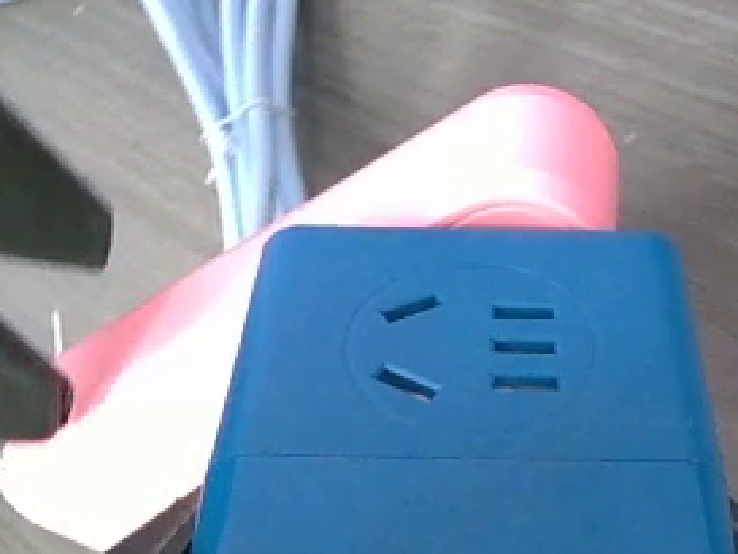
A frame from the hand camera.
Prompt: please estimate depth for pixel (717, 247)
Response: It's roughly 251 mm from the lens.

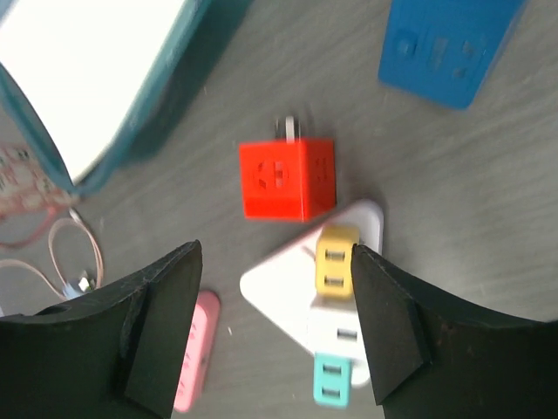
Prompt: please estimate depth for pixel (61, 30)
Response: It's roughly 324 mm from the lens.

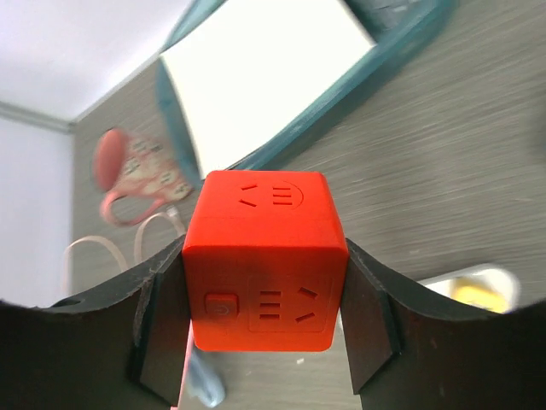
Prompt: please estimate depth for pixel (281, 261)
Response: It's roughly 115 mm from the lens.

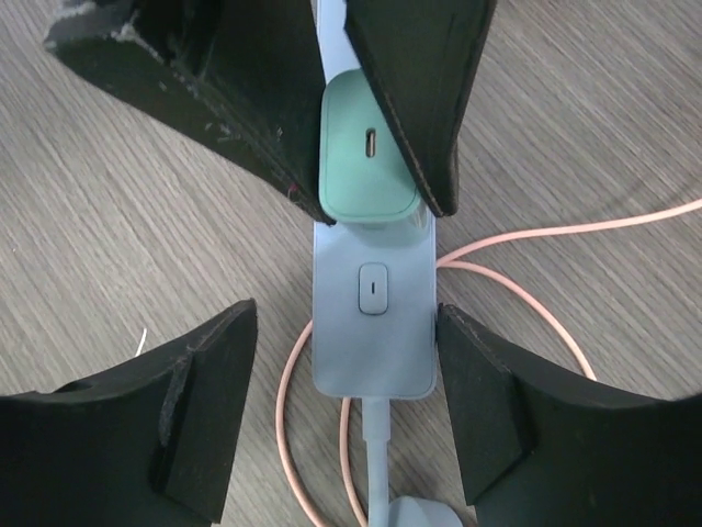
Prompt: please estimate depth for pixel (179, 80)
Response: It's roughly 76 mm from the lens.

